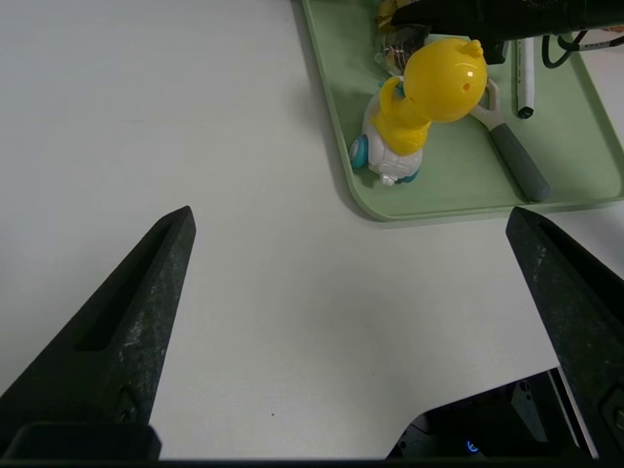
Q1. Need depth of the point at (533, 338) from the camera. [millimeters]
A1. Around 364 mm.

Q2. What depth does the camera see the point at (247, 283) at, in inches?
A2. Around 11.2 in.

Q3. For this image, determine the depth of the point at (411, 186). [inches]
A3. Around 14.2 in.

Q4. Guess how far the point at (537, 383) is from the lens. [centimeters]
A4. Around 36.0 cm.

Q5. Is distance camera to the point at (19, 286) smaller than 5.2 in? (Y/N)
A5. N.

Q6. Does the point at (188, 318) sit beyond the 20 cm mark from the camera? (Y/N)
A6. Y.

